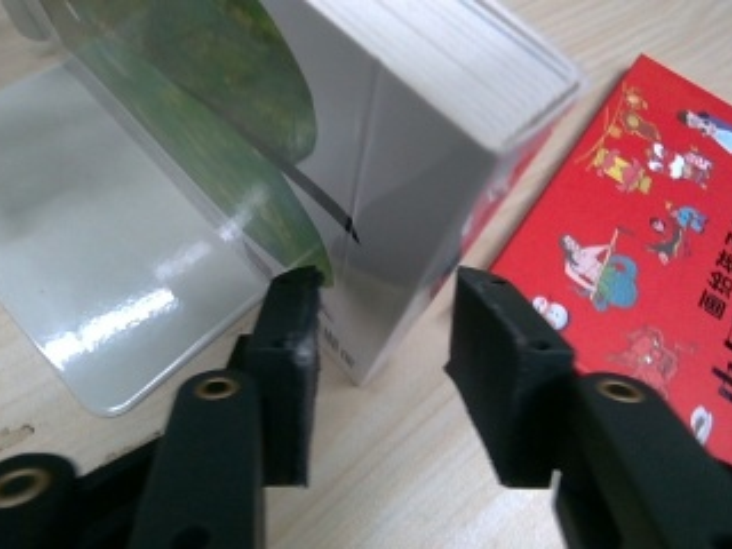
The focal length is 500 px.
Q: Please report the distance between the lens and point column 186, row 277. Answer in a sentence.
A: Seen from the camera, point column 186, row 277 lies at a depth of 17.0 centimeters.
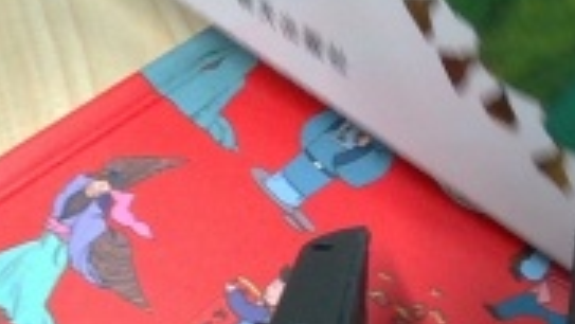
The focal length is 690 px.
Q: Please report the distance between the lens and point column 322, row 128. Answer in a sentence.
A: Seen from the camera, point column 322, row 128 lies at a depth of 13.5 centimeters.
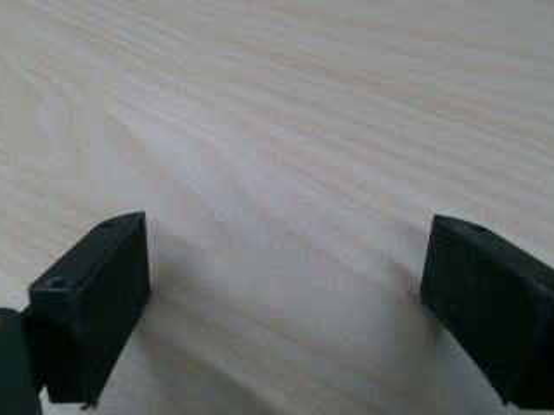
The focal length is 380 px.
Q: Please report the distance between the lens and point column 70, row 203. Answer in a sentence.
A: Seen from the camera, point column 70, row 203 lies at a depth of 11.1 centimeters.
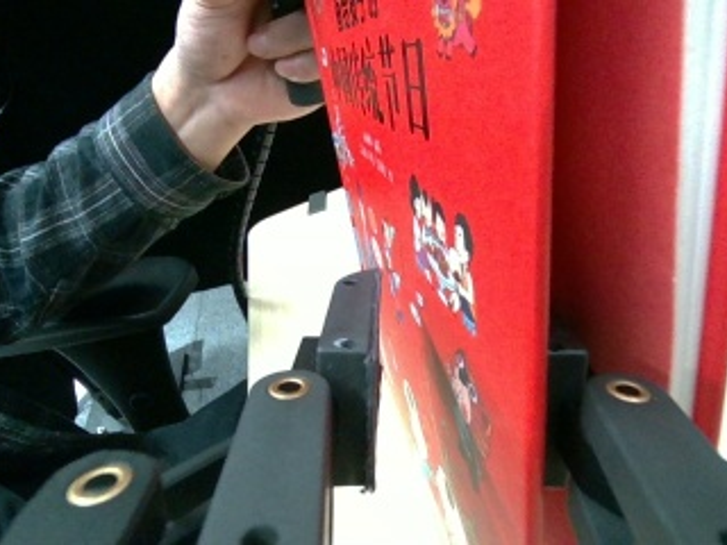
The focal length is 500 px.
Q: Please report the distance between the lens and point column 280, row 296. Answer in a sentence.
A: Seen from the camera, point column 280, row 296 lies at a depth of 44.6 centimeters.
